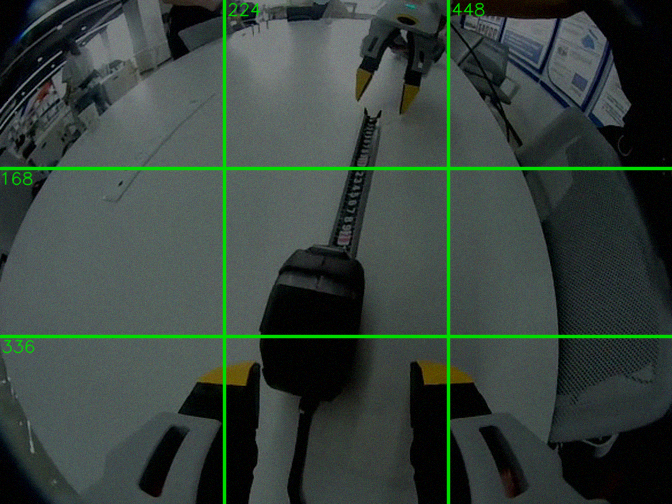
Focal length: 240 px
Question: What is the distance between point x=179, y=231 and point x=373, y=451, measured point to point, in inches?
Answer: approx. 11.0 inches

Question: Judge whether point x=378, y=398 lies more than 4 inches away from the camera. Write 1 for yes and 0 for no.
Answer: 1

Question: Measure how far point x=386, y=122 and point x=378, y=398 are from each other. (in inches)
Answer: approx. 14.0 inches

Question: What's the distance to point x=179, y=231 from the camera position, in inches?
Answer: approx. 8.8 inches

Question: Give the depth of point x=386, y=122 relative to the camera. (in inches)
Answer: approx. 12.9 inches

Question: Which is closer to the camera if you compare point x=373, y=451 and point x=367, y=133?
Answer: point x=373, y=451

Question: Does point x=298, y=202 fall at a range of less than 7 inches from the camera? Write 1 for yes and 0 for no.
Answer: 0

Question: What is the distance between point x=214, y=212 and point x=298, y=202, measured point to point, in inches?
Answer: approx. 3.6 inches

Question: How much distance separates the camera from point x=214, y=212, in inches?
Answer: approx. 9.2 inches

